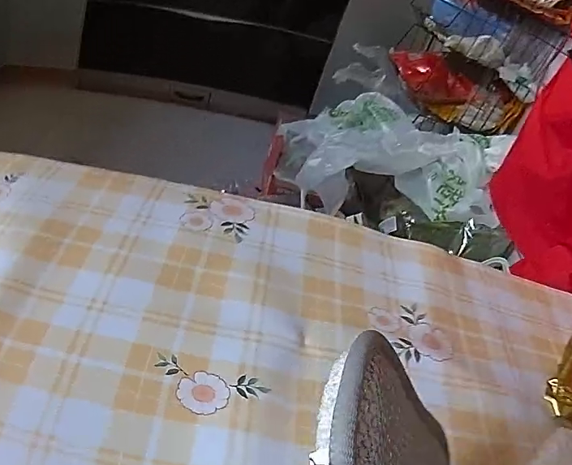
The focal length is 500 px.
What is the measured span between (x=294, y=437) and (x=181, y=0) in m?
1.678

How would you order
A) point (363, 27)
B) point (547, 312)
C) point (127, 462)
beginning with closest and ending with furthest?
point (127, 462) < point (547, 312) < point (363, 27)

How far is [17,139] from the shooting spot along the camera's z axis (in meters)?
1.357

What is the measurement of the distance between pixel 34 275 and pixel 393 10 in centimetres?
156.4

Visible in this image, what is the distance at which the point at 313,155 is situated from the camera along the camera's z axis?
107.2cm

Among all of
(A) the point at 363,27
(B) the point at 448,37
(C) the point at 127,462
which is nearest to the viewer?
(C) the point at 127,462

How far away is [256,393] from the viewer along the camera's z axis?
279 millimetres

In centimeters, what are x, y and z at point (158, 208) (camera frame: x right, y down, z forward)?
(-10.5, -2.3, 40.6)

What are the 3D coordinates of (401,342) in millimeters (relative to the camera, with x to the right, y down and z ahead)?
(82, 78, 343)

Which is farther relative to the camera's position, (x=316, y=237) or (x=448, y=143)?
(x=448, y=143)

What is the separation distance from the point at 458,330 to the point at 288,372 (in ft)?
0.511

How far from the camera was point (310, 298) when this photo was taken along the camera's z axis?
36.1 centimetres

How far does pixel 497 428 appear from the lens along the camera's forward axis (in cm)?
29.9

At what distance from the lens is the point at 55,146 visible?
1376 millimetres

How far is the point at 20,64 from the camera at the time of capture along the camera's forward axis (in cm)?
169.0

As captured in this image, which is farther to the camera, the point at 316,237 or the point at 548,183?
the point at 548,183

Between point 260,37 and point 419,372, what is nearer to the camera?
point 419,372

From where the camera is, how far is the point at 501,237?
94.3 cm

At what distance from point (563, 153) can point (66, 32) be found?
1.697 m

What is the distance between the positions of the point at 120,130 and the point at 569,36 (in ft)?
4.328

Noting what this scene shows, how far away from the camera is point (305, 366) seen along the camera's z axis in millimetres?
305

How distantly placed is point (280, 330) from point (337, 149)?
0.766m

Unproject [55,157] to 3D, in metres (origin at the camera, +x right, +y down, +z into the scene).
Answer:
(-0.657, -0.245, 1.322)
